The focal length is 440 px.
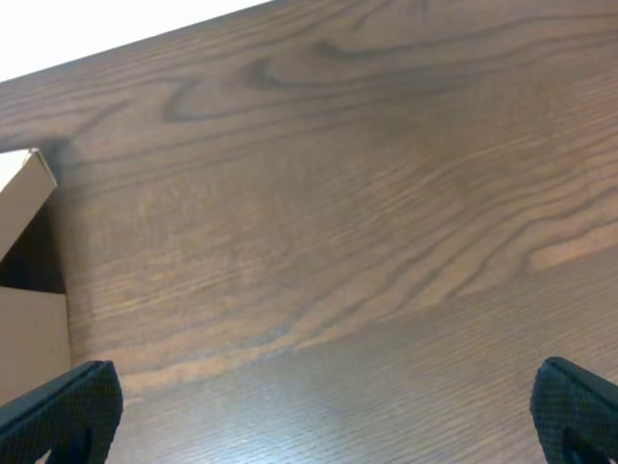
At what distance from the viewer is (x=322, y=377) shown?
0.381m

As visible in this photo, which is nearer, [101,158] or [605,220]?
[605,220]

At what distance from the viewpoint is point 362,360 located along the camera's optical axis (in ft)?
1.253

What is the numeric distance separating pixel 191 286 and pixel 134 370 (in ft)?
0.291

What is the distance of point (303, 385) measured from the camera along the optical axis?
0.381 meters

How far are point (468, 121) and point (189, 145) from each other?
0.909ft

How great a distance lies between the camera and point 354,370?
38.0 centimetres

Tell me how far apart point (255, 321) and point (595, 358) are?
303mm

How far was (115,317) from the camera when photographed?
1.327 feet

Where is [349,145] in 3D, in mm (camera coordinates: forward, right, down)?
(426, 40, -85)

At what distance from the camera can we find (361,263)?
400 millimetres

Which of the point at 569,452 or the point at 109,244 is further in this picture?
the point at 109,244

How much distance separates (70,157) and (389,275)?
0.336m

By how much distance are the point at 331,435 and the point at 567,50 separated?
441mm

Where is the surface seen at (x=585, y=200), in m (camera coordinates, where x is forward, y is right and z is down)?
(0.400, 0.261, -0.030)

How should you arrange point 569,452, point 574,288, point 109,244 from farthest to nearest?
point 109,244 → point 574,288 → point 569,452

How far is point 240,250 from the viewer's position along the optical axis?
410 millimetres

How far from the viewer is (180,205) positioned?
0.423m

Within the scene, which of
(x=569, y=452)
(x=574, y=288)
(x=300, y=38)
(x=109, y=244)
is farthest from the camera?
(x=300, y=38)

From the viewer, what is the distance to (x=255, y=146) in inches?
16.98

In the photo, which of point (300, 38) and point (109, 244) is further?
point (300, 38)

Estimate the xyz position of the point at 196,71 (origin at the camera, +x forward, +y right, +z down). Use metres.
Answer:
(0.453, -0.116, -0.166)

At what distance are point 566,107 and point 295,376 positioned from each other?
368 mm
